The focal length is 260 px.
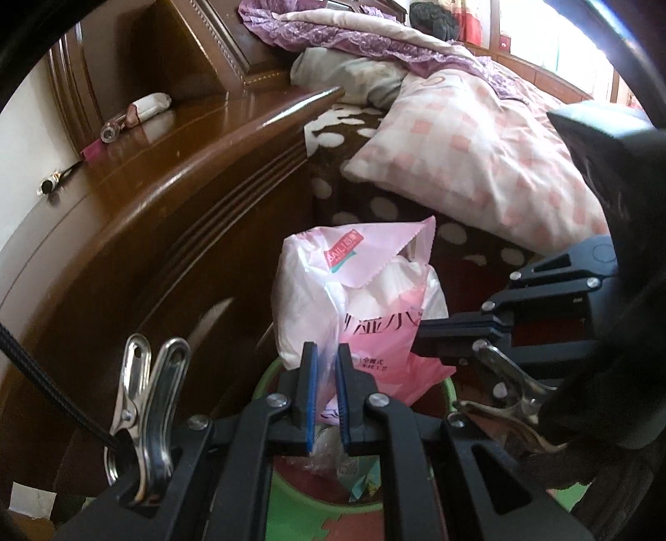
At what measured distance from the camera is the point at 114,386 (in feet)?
0.37

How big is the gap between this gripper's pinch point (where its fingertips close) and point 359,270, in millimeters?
48

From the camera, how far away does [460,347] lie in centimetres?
10.9

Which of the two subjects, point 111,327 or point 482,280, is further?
point 482,280

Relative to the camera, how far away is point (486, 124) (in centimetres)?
17.0

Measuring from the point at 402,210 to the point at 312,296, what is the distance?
0.550 ft

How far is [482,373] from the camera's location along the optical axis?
3.55 inches

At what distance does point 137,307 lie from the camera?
0.389 feet

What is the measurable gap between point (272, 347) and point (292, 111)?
0.864ft

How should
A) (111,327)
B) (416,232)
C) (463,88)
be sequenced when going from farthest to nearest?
1. (463,88)
2. (416,232)
3. (111,327)

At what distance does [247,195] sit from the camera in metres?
0.18

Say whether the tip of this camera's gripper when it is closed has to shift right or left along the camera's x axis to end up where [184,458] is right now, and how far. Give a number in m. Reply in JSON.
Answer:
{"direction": "left", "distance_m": 0.036}

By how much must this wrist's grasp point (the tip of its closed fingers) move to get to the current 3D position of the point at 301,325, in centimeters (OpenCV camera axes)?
(-1.0, -1.3, 0.2)

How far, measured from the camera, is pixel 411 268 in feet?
0.53

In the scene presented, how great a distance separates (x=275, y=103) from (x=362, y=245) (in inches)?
4.69

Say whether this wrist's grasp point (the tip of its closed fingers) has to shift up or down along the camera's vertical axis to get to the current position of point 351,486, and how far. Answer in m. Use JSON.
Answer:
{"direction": "down", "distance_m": 0.218}

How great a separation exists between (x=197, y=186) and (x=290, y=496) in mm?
298

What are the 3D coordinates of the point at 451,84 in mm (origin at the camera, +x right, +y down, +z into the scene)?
(140, -216, 186)

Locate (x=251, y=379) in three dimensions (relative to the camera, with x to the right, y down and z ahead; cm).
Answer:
(-8.7, 11.8, 29.0)

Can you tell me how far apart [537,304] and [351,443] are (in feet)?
0.35

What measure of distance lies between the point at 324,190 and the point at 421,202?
120mm

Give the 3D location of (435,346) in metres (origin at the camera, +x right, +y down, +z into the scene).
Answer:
(0.060, 0.033, 0.124)

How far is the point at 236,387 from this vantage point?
0.26 meters

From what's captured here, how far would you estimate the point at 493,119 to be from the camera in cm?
18.5

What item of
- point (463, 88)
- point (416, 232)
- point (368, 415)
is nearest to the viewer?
point (368, 415)

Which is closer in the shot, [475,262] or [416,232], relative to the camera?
[416,232]

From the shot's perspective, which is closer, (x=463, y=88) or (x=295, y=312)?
(x=295, y=312)
